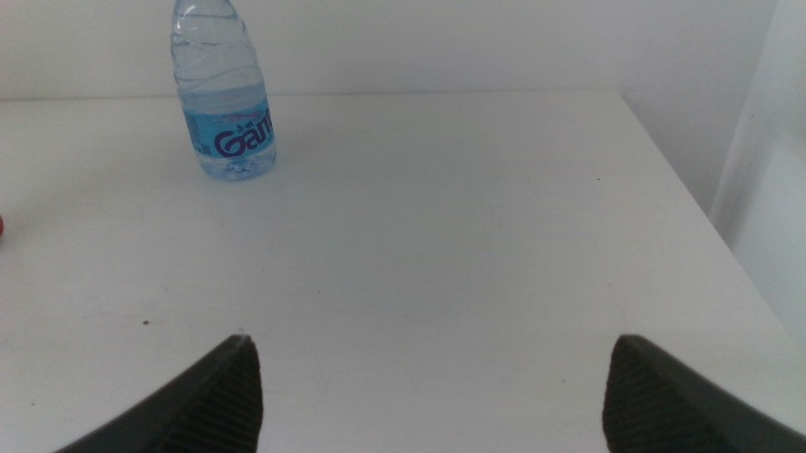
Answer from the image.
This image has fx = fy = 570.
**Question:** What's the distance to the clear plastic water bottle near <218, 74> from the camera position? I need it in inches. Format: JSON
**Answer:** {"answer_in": 16.9}

